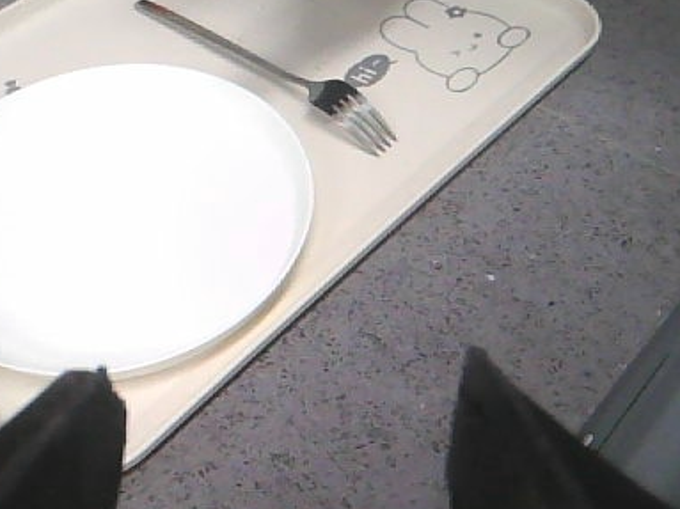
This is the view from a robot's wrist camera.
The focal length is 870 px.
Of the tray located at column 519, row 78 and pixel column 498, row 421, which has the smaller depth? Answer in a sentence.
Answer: Of the tray located at column 519, row 78 and pixel column 498, row 421, nearest the camera position is pixel column 498, row 421.
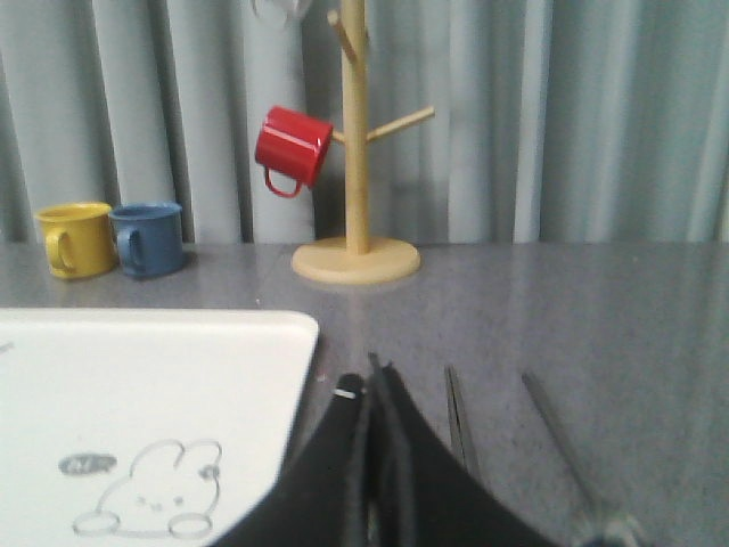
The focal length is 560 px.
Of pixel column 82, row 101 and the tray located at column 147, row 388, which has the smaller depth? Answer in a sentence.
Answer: Of pixel column 82, row 101 and the tray located at column 147, row 388, nearest the camera position is the tray located at column 147, row 388.
